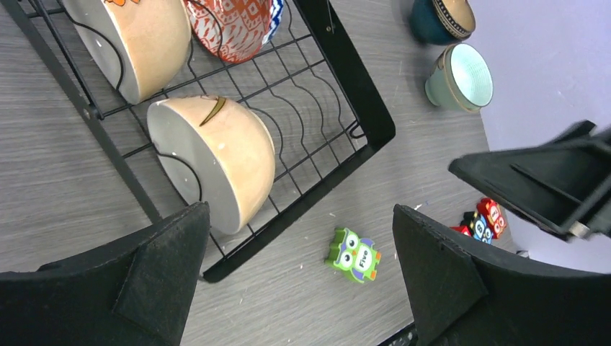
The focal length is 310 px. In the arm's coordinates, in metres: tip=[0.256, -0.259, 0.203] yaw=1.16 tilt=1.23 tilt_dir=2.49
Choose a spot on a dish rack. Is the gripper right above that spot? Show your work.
Dish rack: at (304, 83)
Where the gripper would land: (192, 238)
Offset right in the picture ≈ 0.111 m
Offset up in the picture ≈ 0.193 m
Picture right, in the arm's axes = (cos(yaw), sin(yaw)) = (cos(1.16), sin(1.16)) = (0.399, 0.917)
Picture up, in the arm's axes = (-sin(yaw), cos(yaw)) = (-0.917, 0.399)
Move = offset right * picture right + offset up * picture up = 0.111 * (0.399, 0.917) + 0.193 * (-0.917, 0.399) = (-0.133, 0.179) m
New position = tip + move = (0.256, -0.259) + (-0.133, 0.179) = (0.123, -0.080) m
Length of the move = sqrt((-0.133)^2 + 0.179^2) = 0.223 m
Lined up (within 0.02 m)? 0.223 >= 0.02, so no
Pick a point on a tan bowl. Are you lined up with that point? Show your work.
Tan bowl: at (207, 131)
Where the gripper would land: (192, 238)
Offset right in the picture ≈ -0.030 m (measured parallel to the ground, though from here the point appears right of the landing spot)
Offset up in the picture ≈ 0.057 m
Picture right, in the arm's axes = (cos(yaw), sin(yaw)) = (cos(1.16), sin(1.16)) = (0.399, 0.917)
Picture up, in the arm's axes = (-sin(yaw), cos(yaw)) = (-0.917, 0.399)
Move = offset right * picture right + offset up * picture up = -0.030 * (0.399, 0.917) + 0.057 * (-0.917, 0.399) = (-0.064, -0.005) m
New position = tip + move = (0.256, -0.259) + (-0.064, -0.005) = (0.192, -0.264) m
Length of the move = sqrt((-0.064)^2 + (-0.005)^2) = 0.064 m
Lined up (within 0.02 m)? 0.064 >= 0.02, so no
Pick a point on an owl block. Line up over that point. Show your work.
Owl block: at (353, 257)
Where the gripper would land: (192, 238)
Offset right in the picture ≈ 0.188 m
Offset up in the picture ≈ -0.016 m
Picture right, in the arm's axes = (cos(yaw), sin(yaw)) = (cos(1.16), sin(1.16)) = (0.399, 0.917)
Picture up, in the arm's axes = (-sin(yaw), cos(yaw)) = (-0.917, 0.399)
Move = offset right * picture right + offset up * picture up = 0.188 * (0.399, 0.917) + (-0.016) * (-0.917, 0.399) = (0.090, 0.166) m
New position = tip + move = (0.256, -0.259) + (0.090, 0.166) = (0.346, -0.093) m
Length of the move = sqrt(0.090^2 + 0.166^2) = 0.189 m
Lined up before the move (within 0.02 m)? 0.189 >= 0.02, so no
